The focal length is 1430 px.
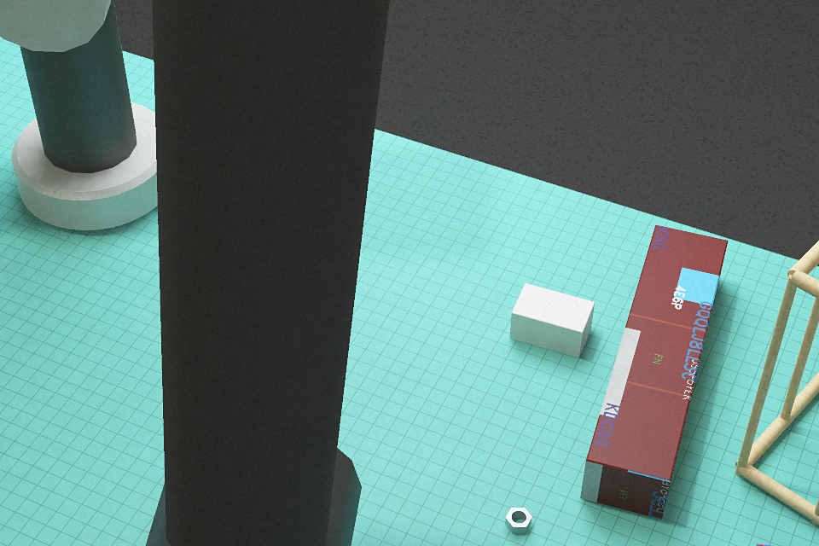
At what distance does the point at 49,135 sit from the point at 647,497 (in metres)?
0.45

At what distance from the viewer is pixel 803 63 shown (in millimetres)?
2159

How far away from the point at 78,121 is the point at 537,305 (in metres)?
0.32

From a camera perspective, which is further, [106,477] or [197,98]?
[106,477]

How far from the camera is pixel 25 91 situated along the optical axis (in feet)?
3.52

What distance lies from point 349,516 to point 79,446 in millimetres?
236

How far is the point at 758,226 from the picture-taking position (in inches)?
75.09

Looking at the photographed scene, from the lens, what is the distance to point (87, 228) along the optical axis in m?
0.96

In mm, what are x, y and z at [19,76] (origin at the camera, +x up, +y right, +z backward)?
(149, -296, -1087)

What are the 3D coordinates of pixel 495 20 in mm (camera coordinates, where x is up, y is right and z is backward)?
(394, 134, -2234)

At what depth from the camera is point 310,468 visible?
568 mm

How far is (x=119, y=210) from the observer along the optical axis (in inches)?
37.66

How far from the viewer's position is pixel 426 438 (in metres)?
0.84

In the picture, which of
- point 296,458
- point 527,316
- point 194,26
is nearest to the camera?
point 194,26

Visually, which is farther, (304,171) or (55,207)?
(55,207)

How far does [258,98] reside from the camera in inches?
16.50

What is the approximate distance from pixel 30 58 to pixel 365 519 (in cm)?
35.8
